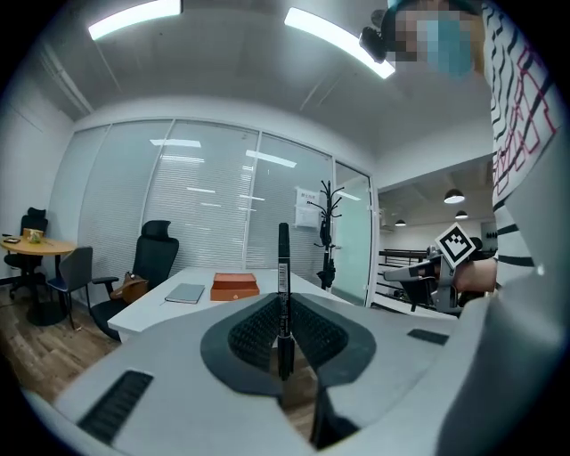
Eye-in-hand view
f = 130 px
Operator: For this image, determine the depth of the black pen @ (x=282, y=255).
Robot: Approx. 12 centimeters.
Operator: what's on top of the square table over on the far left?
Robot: the table on the far left is round, not square, and it has a few small items on it, including something yellowish.
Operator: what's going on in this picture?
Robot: a gripper holds a black marker upright in front of a white table in an office with frosted glass walls, while someone in a face mask stands close by on the right.
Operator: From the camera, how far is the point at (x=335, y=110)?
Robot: Approx. 208 centimeters.
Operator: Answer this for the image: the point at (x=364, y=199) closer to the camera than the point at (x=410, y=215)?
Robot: Yes.
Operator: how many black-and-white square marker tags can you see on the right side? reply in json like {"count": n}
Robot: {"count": 1}
